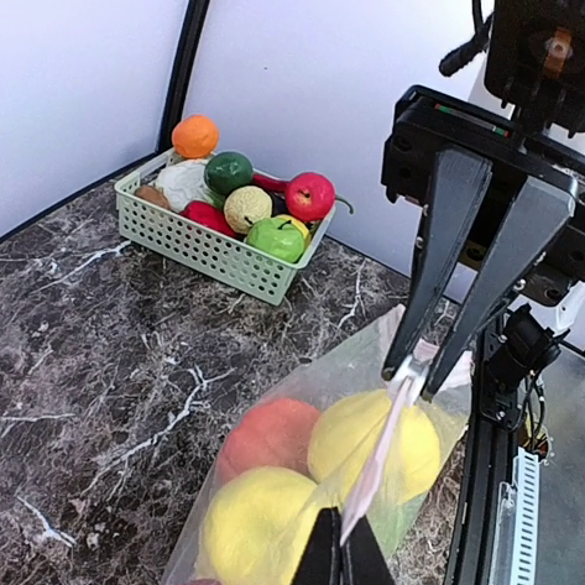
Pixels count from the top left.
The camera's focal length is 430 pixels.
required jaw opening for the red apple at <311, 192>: 7.2 centimeters.
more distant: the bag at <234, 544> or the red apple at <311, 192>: The red apple.
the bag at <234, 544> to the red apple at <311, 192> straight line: 51.3 centimeters.
